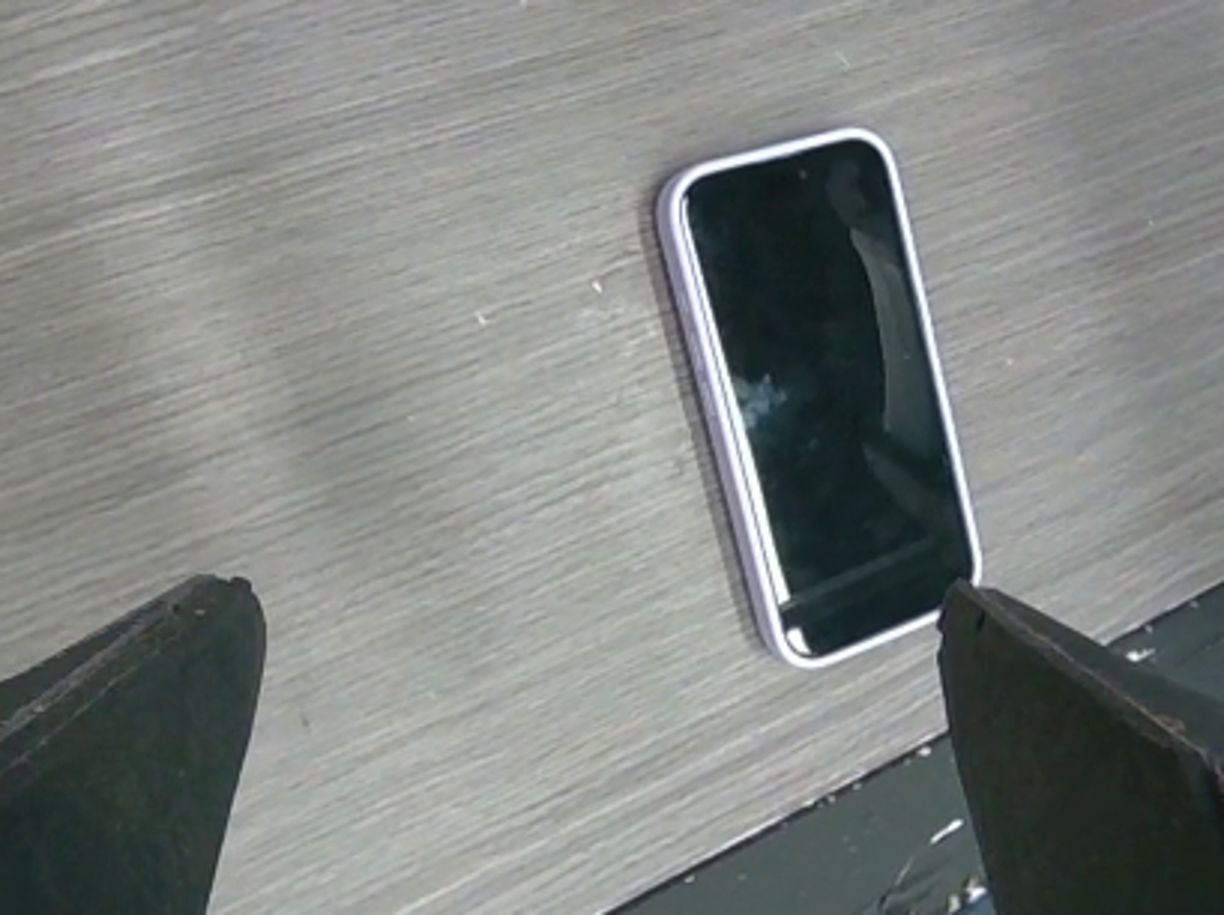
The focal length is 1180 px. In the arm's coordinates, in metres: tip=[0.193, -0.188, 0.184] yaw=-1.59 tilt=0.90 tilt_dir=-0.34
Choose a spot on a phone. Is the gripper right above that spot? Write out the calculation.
Phone: at (785, 237)
Spot straight below the gripper: (363, 508)
Offset right in the picture ≈ 0.118 m
Offset up in the picture ≈ 0.075 m
Picture right, in the arm's axes = (cos(yaw), sin(yaw)) = (cos(-1.59), sin(-1.59)) = (-0.019, -1.000)
Picture up, in the arm's axes = (-sin(yaw), cos(yaw)) = (1.000, -0.019)
Move = offset right × picture right + offset up × picture up = 0.118 × (-0.019, -1.000) + 0.075 × (1.000, -0.019) = (0.073, -0.119) m
Target = tip + move = (0.193, -0.188) + (0.073, -0.119) = (0.266, -0.307) m
Distance to move = √(0.073² + (-0.119)²) = 0.140 m
Lined up (within 0.02 m)? 0.140 ≥ 0.02, so no
